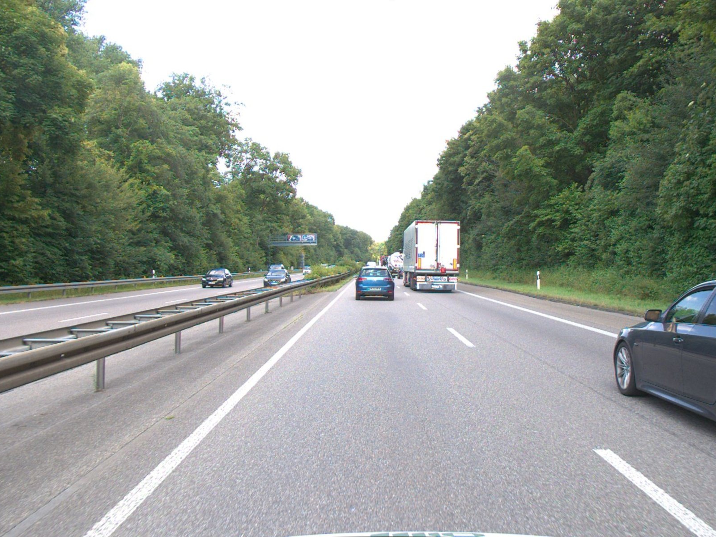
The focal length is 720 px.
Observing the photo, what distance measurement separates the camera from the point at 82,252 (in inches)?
1788

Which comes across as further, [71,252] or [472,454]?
[71,252]

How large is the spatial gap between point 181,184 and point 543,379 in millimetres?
62437

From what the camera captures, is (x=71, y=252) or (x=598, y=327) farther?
(x=71, y=252)

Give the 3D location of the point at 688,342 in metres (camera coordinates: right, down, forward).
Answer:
(3.34, 0.71, 7.16)

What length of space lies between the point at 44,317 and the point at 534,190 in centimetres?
3227

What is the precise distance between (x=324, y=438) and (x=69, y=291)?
3941 cm

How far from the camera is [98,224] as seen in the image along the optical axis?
45950 millimetres

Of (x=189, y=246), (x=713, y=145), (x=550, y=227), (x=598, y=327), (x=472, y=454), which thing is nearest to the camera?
(x=472, y=454)

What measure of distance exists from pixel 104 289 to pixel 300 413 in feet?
135

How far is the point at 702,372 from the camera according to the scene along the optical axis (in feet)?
22.1

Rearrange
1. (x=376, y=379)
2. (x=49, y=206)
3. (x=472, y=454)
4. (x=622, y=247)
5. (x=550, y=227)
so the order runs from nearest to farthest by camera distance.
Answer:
(x=472, y=454) → (x=376, y=379) → (x=622, y=247) → (x=49, y=206) → (x=550, y=227)

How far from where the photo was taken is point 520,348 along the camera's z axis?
1332 centimetres

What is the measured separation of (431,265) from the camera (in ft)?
134

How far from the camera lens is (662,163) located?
98.4 ft

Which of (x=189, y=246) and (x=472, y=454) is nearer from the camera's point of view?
(x=472, y=454)

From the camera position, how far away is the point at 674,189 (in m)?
24.9

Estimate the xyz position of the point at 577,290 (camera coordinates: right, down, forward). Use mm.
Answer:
(10616, 1013, 34563)

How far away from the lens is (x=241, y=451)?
19.8ft

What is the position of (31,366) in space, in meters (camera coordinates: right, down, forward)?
(-3.16, 0.90, 7.16)

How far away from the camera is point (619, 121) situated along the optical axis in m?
38.0

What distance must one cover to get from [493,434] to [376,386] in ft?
9.21

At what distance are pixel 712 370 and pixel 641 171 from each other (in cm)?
2495
